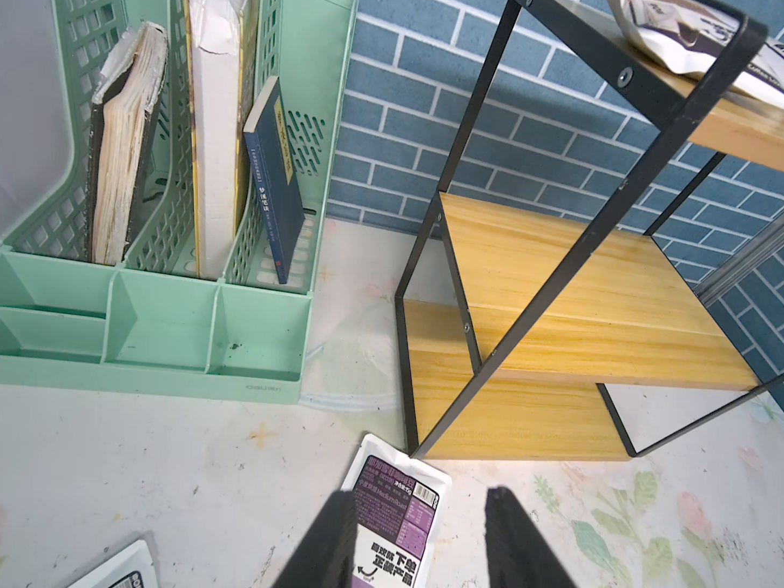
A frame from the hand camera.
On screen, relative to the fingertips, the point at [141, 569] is lower.
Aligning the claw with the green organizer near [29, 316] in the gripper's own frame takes 316mm left and 64mm down.
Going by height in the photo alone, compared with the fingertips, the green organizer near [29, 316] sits higher.
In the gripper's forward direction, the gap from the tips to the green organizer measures 190mm.
